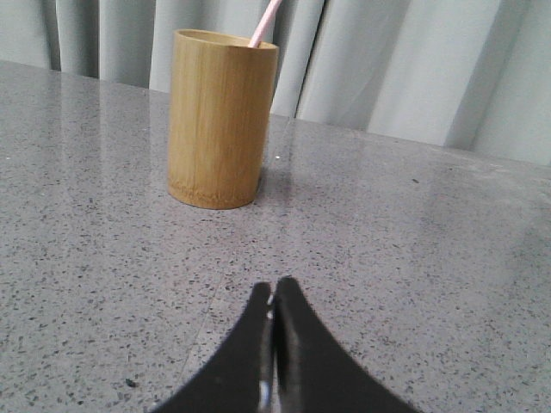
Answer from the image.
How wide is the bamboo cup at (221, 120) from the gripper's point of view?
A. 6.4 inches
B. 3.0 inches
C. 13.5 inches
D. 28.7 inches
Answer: B
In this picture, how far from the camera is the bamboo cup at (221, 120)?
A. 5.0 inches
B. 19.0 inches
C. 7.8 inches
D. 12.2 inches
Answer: D
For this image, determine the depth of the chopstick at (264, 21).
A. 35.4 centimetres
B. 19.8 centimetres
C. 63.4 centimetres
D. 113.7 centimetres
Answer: A
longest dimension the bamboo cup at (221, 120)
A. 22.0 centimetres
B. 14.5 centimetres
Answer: B
